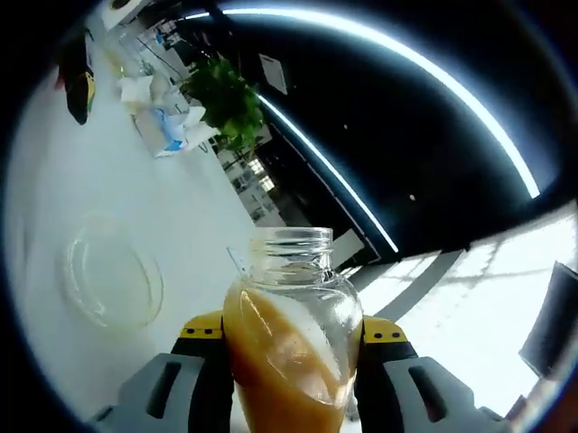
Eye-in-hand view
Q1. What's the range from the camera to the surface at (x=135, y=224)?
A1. 15.6 centimeters

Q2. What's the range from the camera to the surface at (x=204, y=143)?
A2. 99.2 centimeters

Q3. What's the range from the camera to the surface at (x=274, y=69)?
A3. 308.8 centimeters

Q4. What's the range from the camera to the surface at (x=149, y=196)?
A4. 21.0 centimeters

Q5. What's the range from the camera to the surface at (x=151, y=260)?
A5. 15.5 centimeters

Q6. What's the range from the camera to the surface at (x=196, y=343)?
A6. 6.4 centimeters

